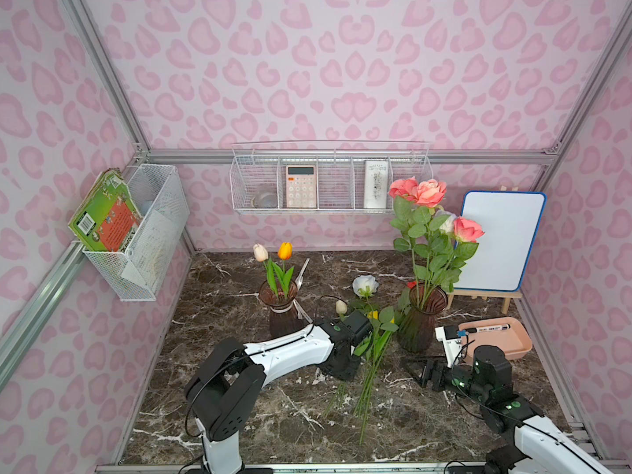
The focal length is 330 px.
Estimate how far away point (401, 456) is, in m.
0.791
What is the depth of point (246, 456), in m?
0.793
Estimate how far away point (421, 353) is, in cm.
96.7
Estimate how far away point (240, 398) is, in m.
0.465
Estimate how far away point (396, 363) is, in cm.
94.4
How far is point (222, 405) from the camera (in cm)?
47.2
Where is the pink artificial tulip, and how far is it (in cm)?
(260, 252), 81.9 cm
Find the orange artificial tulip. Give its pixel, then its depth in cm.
(279, 279), 86.3 cm
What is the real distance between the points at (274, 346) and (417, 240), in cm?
43.9
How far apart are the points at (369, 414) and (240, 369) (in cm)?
46.1
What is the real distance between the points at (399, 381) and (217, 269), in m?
0.728
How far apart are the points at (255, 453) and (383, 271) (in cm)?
68.5
